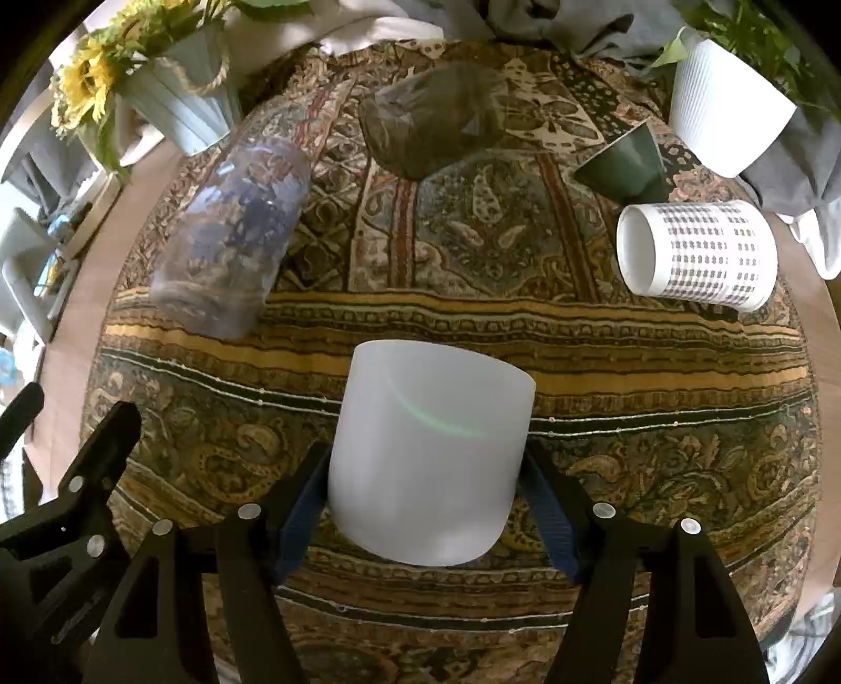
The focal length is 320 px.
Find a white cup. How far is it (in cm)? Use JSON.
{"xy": [433, 421], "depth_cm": 8.5}
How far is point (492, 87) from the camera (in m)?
0.25
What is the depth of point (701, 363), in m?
0.14
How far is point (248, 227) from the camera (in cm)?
13.6
